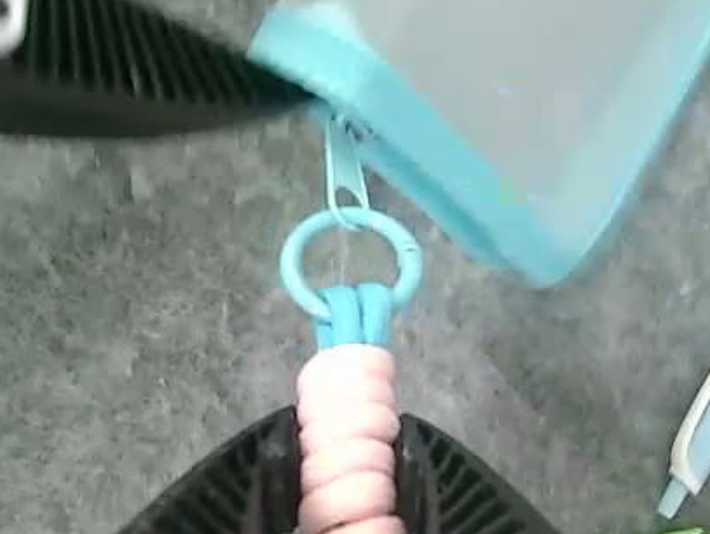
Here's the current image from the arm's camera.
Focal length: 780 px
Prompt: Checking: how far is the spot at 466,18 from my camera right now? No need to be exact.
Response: 9in.

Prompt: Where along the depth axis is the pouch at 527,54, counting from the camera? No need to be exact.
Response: 9in.

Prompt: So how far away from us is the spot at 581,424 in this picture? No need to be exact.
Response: 9in.

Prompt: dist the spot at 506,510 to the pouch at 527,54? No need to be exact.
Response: 6in.

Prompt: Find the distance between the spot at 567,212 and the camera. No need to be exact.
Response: 9in.

